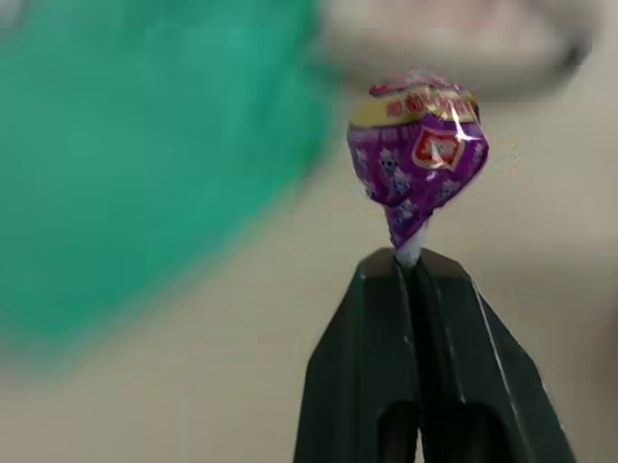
The purple lollipop at (418,157) width (centimeters)?
Answer:
2.9cm
